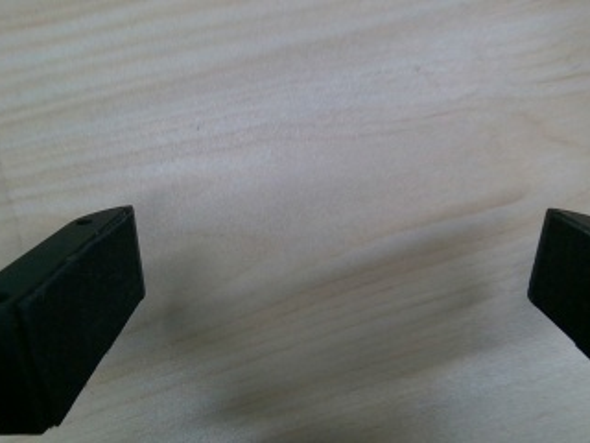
Checking: how far is the spot at x=209, y=316 from my camera right now?
(a) 25.0 cm (b) 10.9 cm (c) 16.5 cm

b

How far is the spot at x=410, y=128 from me, looking through this camera?
(a) 11.4 cm (b) 7.7 cm

a

Could you estimate how far the spot at x=432, y=325 is from the camera?
(a) 10.7 cm (b) 6.5 cm

a

Depth estimate for the spot at x=150, y=229, please.
(a) 21.9 cm (b) 83.5 cm (c) 42.8 cm (d) 11.2 cm

d

Depth estimate for the spot at x=443, y=30, please.
(a) 1.1 cm (b) 2.5 cm (c) 11.7 cm (d) 5.4 cm

c

